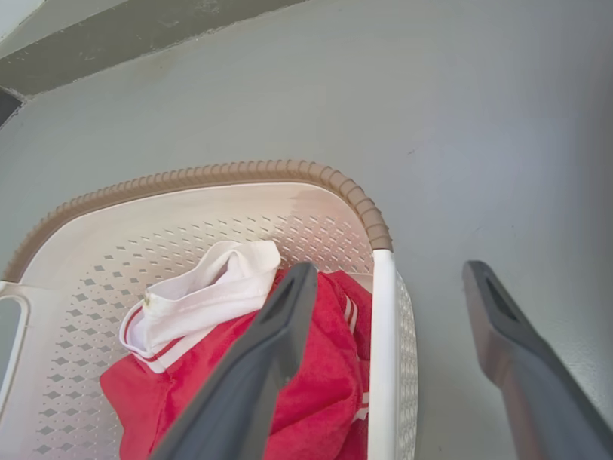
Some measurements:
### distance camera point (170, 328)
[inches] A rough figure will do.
About 7in from the camera.

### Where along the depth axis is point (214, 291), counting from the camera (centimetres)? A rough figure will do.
Around 18cm.

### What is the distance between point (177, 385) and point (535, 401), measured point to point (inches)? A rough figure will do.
It's about 7in.

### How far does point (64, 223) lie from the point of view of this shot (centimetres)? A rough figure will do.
26cm or so.

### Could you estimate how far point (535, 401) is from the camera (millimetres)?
Roughly 58mm.

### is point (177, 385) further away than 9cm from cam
yes

